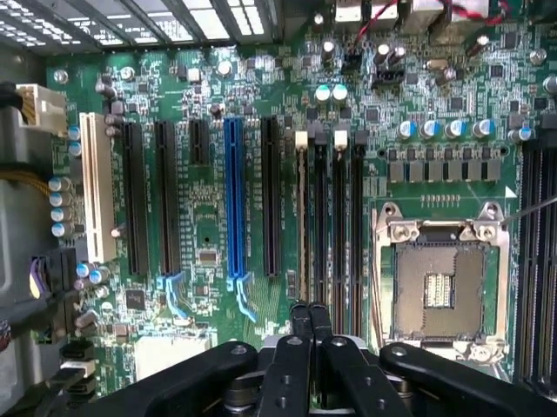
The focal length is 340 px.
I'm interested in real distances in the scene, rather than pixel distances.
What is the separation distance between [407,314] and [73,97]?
0.776ft

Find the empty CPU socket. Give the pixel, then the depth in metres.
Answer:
(440, 287), 0.196 metres

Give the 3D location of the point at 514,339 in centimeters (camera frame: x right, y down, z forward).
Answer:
(13.7, 7.4, 19.6)

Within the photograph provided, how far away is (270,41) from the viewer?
0.624 feet

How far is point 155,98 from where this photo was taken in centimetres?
20.1

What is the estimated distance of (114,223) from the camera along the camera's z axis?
206mm

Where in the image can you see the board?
[210, 225]

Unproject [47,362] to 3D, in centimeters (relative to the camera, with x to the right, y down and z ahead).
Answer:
(-14.5, 9.5, 21.3)

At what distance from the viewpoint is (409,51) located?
0.188 metres

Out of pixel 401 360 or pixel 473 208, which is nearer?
pixel 401 360

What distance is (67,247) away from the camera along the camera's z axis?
0.213 metres

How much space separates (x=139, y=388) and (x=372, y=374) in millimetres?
57

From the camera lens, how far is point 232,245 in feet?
0.643

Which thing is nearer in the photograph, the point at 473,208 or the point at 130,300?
the point at 473,208

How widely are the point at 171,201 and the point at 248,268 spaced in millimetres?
61

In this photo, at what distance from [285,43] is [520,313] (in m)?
0.204

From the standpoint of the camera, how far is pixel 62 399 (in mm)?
215

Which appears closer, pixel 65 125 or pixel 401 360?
pixel 401 360

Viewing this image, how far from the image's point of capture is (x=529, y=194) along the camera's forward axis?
18.3cm
